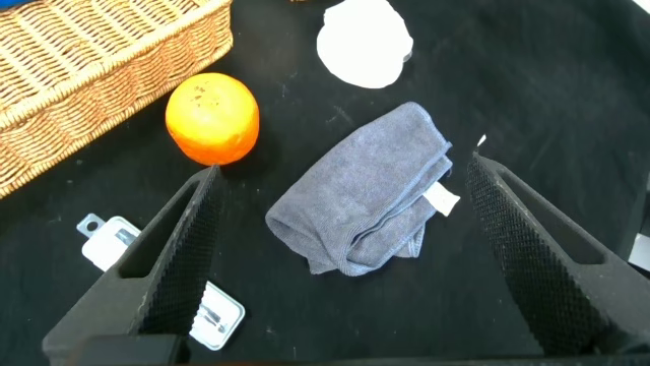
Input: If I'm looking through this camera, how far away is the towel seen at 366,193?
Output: 28.8 centimeters
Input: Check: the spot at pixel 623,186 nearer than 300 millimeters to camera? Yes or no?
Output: no
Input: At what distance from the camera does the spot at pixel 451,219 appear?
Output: 32.3 centimeters
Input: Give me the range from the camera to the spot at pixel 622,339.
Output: 6.1 centimeters
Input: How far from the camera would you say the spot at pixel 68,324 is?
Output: 6.3 centimeters
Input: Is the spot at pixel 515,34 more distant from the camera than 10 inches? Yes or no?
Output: yes
